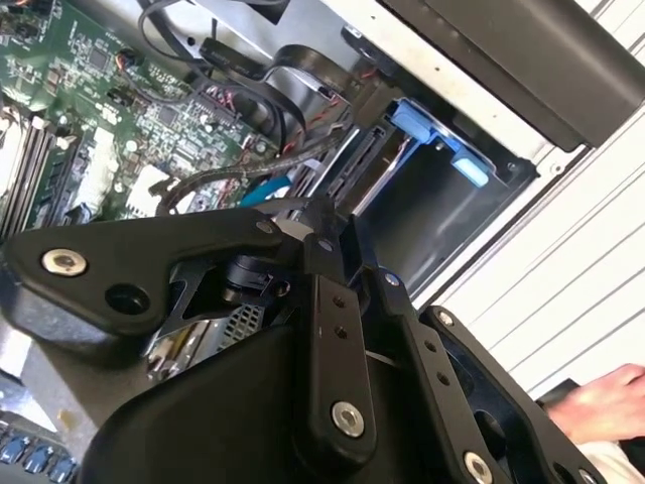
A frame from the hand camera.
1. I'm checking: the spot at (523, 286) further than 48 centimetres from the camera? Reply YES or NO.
NO
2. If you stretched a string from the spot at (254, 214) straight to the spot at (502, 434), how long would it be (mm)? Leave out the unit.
85
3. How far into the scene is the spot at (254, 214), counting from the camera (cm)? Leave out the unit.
11.5
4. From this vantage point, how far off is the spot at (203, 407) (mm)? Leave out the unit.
64
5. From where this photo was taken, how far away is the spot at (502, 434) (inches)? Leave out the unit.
3.8
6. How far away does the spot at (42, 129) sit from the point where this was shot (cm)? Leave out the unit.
30.3
